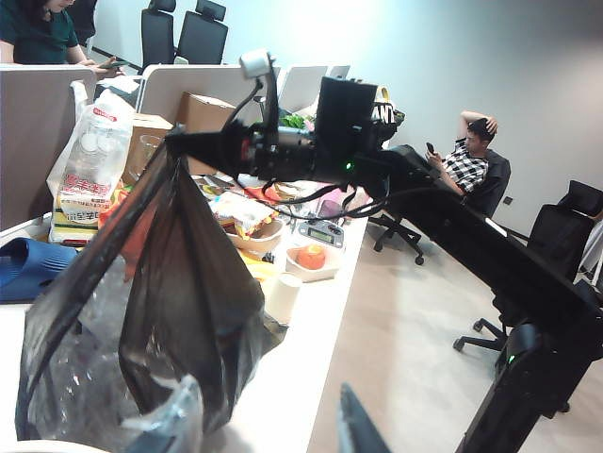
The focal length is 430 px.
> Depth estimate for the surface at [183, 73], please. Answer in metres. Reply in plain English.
Looks like 1.26 meters.
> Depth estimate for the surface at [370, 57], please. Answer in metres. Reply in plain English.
Looks like 4.49 meters.
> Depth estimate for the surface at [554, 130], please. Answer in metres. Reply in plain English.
Looks like 4.35 meters.
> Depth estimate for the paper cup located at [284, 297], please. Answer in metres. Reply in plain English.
Looks like 0.92 meters.
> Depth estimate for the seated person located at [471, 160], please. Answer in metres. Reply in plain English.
Looks like 3.40 meters.
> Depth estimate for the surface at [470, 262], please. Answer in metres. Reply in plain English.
Looks like 0.44 meters.
